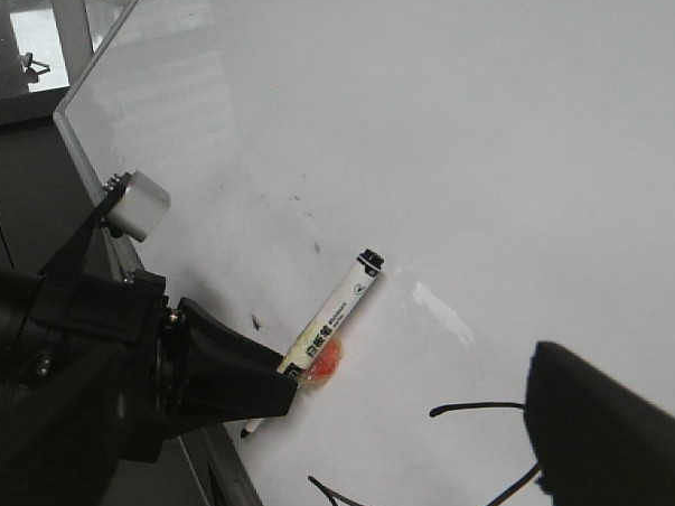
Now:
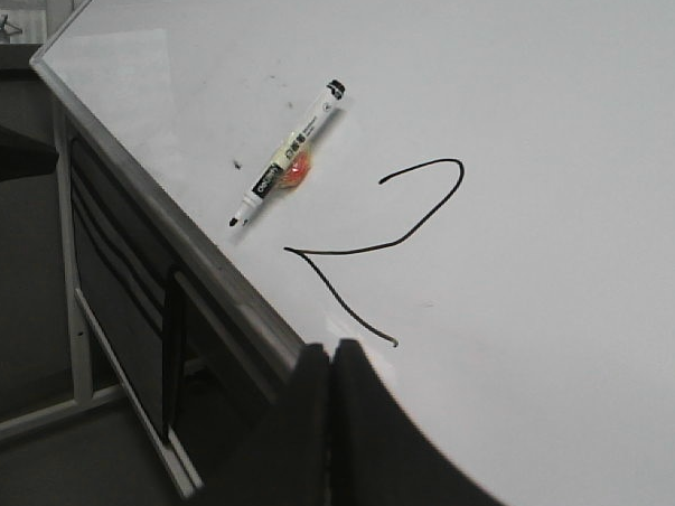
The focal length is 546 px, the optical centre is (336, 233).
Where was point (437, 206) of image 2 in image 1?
[514, 489]
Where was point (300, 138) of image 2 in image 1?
[325, 330]
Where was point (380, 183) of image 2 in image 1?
[431, 414]
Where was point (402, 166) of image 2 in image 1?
[462, 396]
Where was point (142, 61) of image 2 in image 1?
[158, 140]
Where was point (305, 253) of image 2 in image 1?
[334, 497]
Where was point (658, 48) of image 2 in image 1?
out of view
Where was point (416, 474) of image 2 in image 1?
on the gripper
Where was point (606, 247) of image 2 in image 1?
out of view
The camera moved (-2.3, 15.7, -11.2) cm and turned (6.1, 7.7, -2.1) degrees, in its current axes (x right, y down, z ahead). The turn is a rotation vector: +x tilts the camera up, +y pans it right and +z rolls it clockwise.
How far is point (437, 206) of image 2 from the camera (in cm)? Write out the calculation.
Same point in image 1: (514, 489)
Lens distortion: small
With the camera's turn undone = (514, 489) rotated by (-6.1, -7.7, 2.1) degrees = (433, 559)
Parallax in y = 559 − 206 = 353 px
Pixels from centre = 559 − 233 = 326 px
Depth = (focal length × move down − pixels from centre × move ahead) ÷ parallax = (546 × 15.7 − 326 × (-11.2)) ÷ 353 = (8572.2 − (-3651.2)) ÷ 353 = 12223.4 ÷ 353 = 34.6 cm
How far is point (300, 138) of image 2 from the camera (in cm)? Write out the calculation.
Same point in image 1: (325, 330)
Lens distortion: small
With the camera's turn undone = (325, 330) rotated by (-6.1, -7.7, 2.1) degrees = (245, 391)
Parallax in y = 391 − 138 = 253 px
Pixels from centre = 391 − 233 = 158 px
Depth = (focal length × move down − pixels from centre × move ahead) ÷ parallax = (546 × 15.7 − 158 × (-11.2)) ÷ 253 = (8572.2 − (-1769.6)) ÷ 253 = 10341.8 ÷ 253 = 40.9 cm
